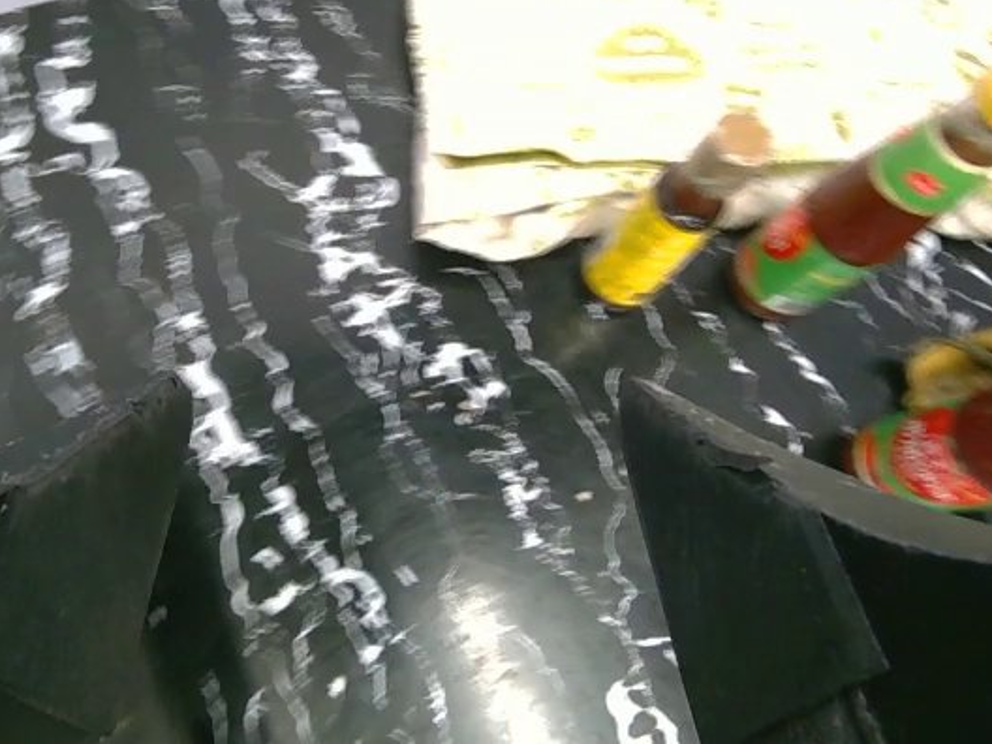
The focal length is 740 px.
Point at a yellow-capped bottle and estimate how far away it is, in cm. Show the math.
Position in the image: (852, 226)
Edge pixels: (863, 157), (913, 234)
Size in pixels = sqrt((913 - 863)^2 + (234 - 157)^2) = 92 px
Actual size ≈ 4.2 cm
Depth = focal length * actual size / size in pixels = 740 * 4.2 / 92 = 33.8 cm
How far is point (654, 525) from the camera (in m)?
0.13
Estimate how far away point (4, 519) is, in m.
0.08
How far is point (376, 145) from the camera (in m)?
0.45
